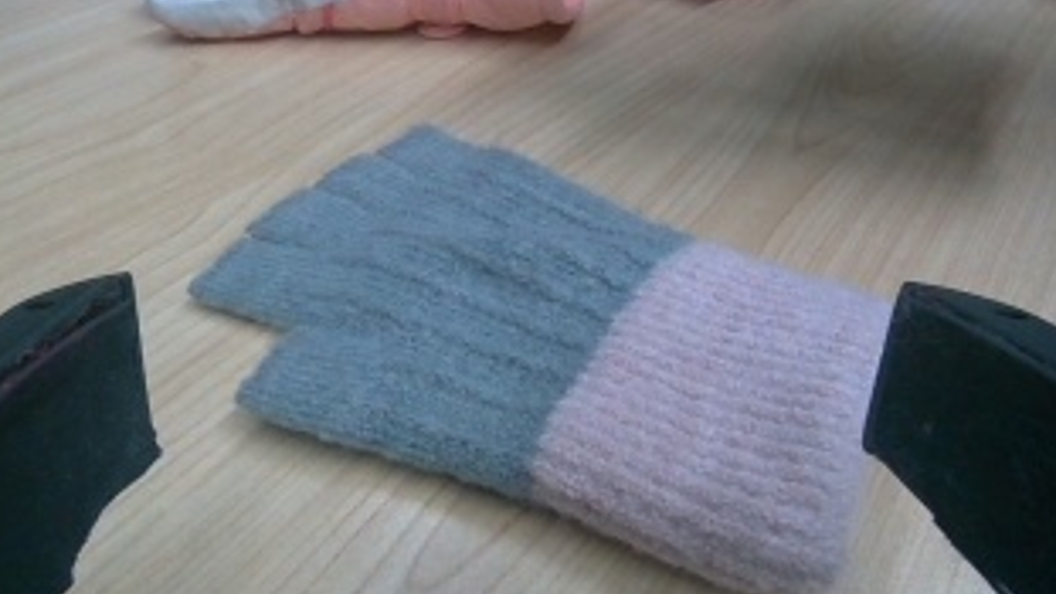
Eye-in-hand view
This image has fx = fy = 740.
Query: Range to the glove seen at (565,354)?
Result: Approximately 15.4 centimeters.
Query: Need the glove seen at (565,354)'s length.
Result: Approximately 15.2 centimeters.
